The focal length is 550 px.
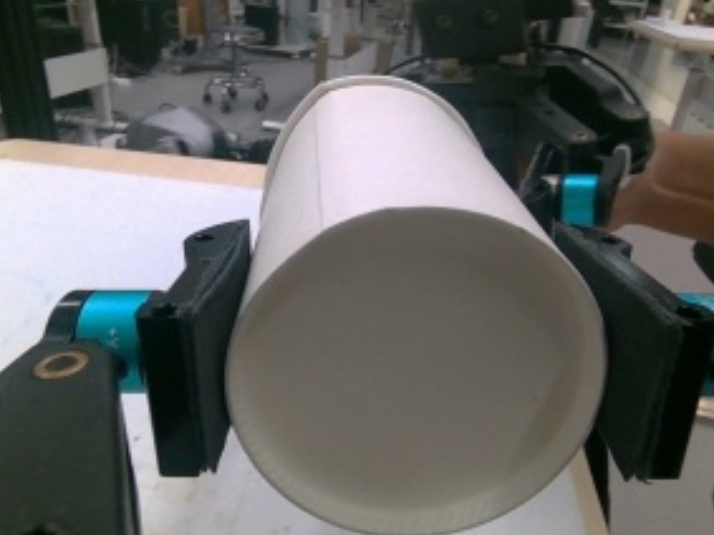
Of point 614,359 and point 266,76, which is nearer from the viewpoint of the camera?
point 614,359

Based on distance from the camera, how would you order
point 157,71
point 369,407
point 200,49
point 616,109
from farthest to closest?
point 200,49 > point 157,71 > point 616,109 > point 369,407

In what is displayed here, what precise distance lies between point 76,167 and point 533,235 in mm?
551

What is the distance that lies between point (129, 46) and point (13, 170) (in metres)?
3.701

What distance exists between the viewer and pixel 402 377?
8.0 centimetres

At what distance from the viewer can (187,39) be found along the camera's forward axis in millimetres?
4468

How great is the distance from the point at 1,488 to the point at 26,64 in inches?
55.36

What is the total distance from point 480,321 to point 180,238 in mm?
373

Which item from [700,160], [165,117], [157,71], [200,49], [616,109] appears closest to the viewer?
[616,109]

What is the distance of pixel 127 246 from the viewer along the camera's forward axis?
1.316 feet

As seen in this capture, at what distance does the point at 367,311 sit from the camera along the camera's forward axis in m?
0.077

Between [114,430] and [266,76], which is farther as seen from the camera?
[266,76]

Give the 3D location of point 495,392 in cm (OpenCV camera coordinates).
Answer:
(2.0, 1.8, 8.1)

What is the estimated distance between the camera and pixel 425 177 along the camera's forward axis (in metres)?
0.080

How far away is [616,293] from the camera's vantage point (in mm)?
84

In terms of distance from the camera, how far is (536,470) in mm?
84

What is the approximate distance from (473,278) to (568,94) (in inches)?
6.49

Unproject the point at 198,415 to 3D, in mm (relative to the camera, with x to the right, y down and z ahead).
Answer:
(-22, 21, 77)

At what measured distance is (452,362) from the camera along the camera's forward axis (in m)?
0.080

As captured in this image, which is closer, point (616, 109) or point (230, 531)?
point (616, 109)

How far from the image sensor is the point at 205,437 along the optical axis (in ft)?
0.258

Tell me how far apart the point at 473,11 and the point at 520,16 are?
0.057 ft

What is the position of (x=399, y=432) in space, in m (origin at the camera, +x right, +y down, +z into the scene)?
(0.006, 0.025, 0.082)
